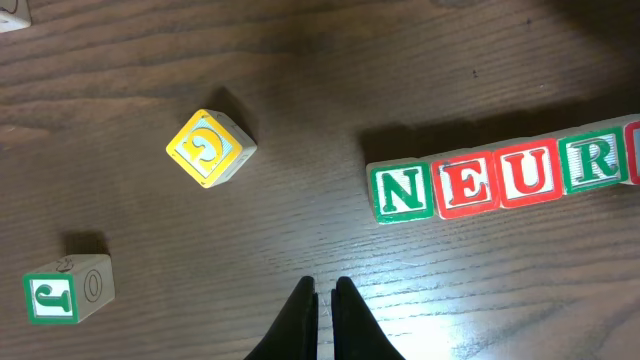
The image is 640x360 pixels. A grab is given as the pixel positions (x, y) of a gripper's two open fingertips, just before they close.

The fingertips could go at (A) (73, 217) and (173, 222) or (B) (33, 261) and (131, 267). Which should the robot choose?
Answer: B

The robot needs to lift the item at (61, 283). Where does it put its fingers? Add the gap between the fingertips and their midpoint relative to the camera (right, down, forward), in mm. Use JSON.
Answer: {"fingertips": [[61, 230], [80, 329]], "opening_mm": 65, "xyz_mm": [-160, 64, 204]}

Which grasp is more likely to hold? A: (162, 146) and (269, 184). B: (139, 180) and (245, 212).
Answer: A

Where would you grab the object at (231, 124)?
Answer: [[188, 115], [255, 179]]

